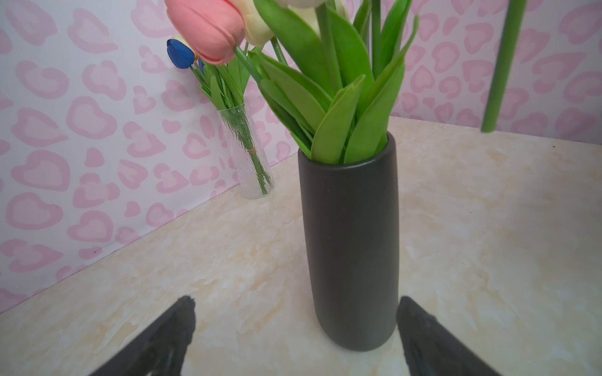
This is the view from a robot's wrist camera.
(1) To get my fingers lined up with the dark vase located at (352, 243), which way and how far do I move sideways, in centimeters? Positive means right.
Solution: 4.4
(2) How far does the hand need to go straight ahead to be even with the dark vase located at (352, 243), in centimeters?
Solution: 5.7
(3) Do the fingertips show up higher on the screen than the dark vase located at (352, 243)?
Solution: no
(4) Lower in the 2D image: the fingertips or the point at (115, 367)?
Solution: the point at (115, 367)
